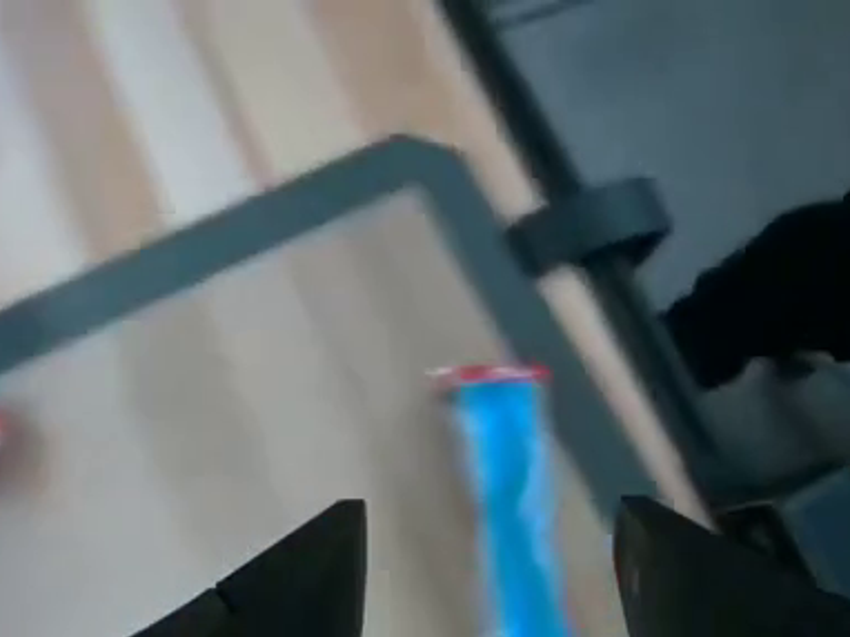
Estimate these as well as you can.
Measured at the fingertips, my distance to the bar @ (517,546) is 13.7 centimeters.
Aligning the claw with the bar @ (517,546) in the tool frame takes 1.9 centimeters right and 7.1 centimeters down.
